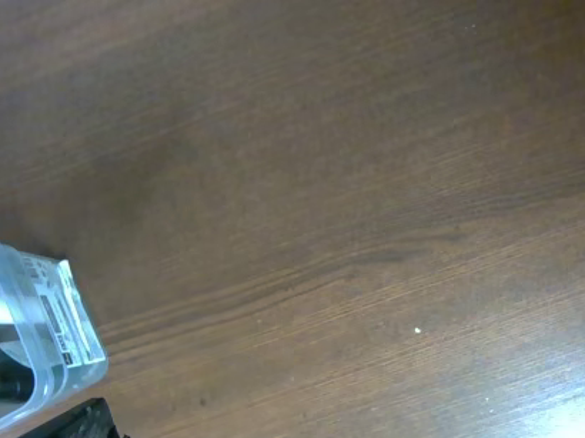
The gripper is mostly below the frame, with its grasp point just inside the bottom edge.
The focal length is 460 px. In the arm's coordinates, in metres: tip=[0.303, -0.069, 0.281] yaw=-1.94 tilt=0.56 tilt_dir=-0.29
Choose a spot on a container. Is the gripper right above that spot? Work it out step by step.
Container: at (52, 328)
Going straight down, the gripper lands at: (352, 341)
Error right in the picture ≈ -0.218 m
Error up in the picture ≈ 0.010 m
Picture right, in the arm's axes = (cos(yaw), sin(yaw)) = (cos(-1.94), sin(-1.94)) = (-0.361, -0.933)
Picture up, in the arm's axes = (-sin(yaw), cos(yaw)) = (0.933, -0.361)
Move = error right × picture right + error up × picture up = -0.218 × (-0.361, -0.933) + 0.010 × (0.933, -0.361) = (0.088, 0.200) m
Goal = tip + move = (0.303, -0.069) + (0.088, 0.200) = (0.391, 0.131) m
Length of the move = √(0.088² + 0.200²) = 0.219 m
Lined up (within 0.02 m)? 0.219 ≥ 0.02, so no
